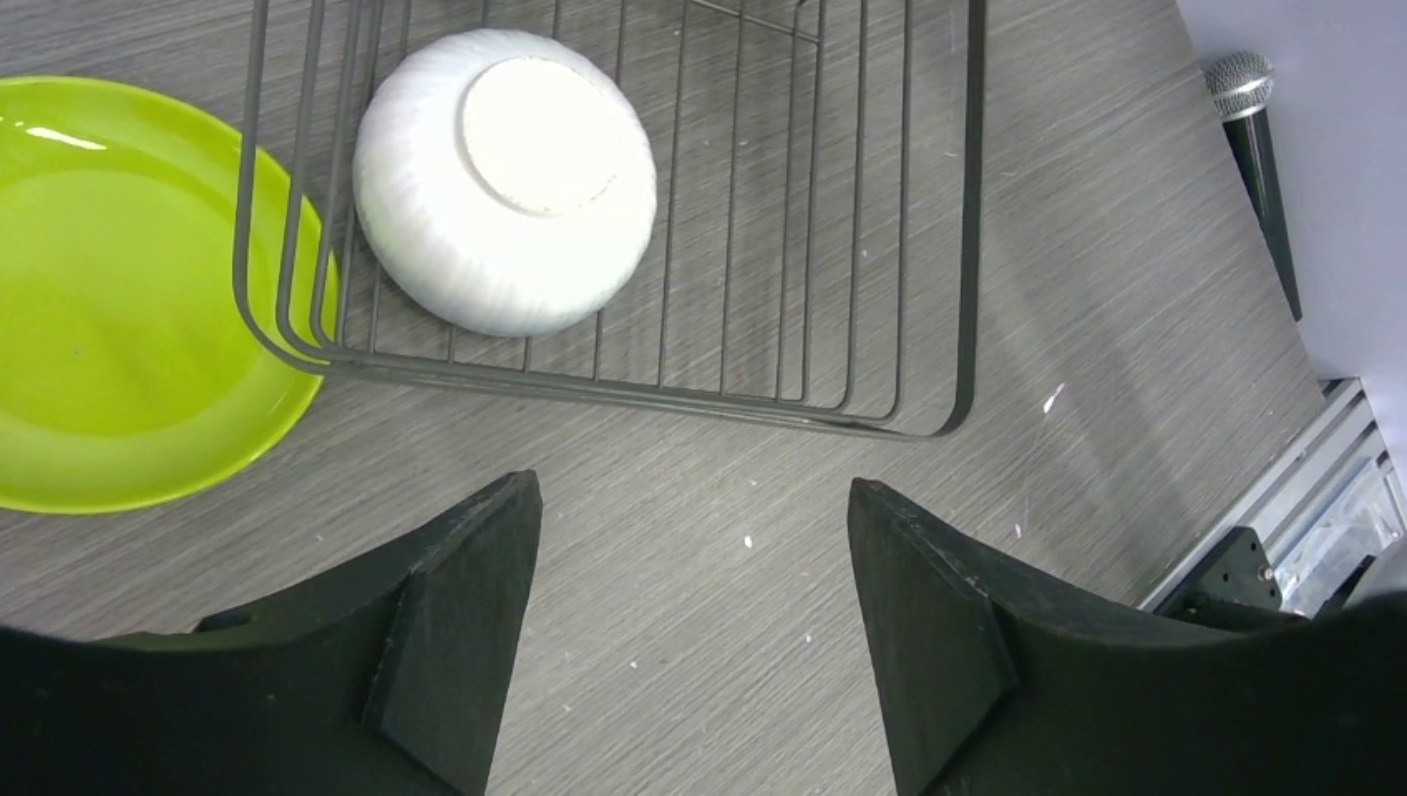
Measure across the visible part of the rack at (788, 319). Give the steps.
Physical size ~ 38.7 cm
Edges: (237, 201), (979, 220)
Size in the image = sqrt((979 - 237)**2 + (220 - 201)**2) = 742 px
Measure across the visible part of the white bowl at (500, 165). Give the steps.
Physical size ~ 10.5 cm
Edges: (394, 72), (614, 292)
Size in the image = sqrt((614 - 394)**2 + (292 - 72)**2) = 311 px
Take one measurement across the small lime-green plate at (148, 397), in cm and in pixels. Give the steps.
Physical size ~ 14.6 cm
Edges: (160, 95), (160, 501)
Size in the image = 501 - 95 = 406 px
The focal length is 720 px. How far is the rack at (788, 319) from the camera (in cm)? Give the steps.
Depth = focal length * physical size / size in the image = 720 * 38.7 / 742 = 37.6 cm
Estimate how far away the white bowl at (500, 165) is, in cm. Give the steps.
Depth = focal length * physical size / size in the image = 720 * 10.5 / 311 = 24.3 cm
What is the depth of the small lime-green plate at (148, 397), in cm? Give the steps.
Depth = focal length * physical size / size in the image = 720 * 14.6 / 406 = 25.9 cm
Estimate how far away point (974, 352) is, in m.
0.424
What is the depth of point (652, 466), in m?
0.343
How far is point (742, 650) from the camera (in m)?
0.355
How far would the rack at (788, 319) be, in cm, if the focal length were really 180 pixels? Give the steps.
Depth = focal length * physical size / size in the image = 180 * 38.7 / 742 = 9.4 cm
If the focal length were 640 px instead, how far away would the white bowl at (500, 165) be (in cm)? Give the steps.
Depth = focal length * physical size / size in the image = 640 * 10.5 / 311 = 21.6 cm
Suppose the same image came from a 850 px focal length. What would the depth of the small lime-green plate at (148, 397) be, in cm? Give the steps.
Depth = focal length * physical size / size in the image = 850 * 14.6 / 406 = 30.6 cm
